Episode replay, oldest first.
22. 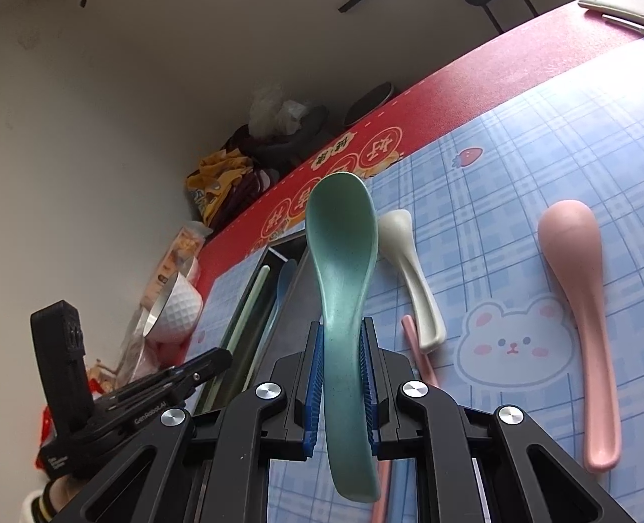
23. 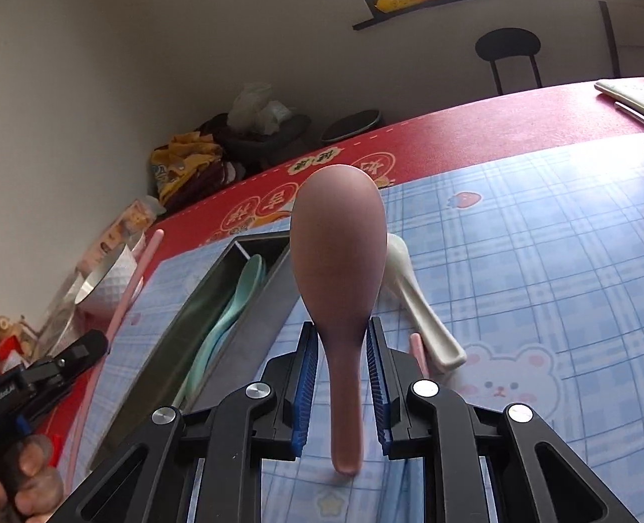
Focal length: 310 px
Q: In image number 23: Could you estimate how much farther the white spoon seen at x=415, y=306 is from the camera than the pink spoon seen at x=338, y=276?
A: 8.2 centimeters
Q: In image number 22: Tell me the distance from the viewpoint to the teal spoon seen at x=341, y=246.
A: 13.7 centimeters
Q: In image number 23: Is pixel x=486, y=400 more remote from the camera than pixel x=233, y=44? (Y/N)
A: N
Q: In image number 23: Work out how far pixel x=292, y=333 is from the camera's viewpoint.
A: 23.2 centimeters
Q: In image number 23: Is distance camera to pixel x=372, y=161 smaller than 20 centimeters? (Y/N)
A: N
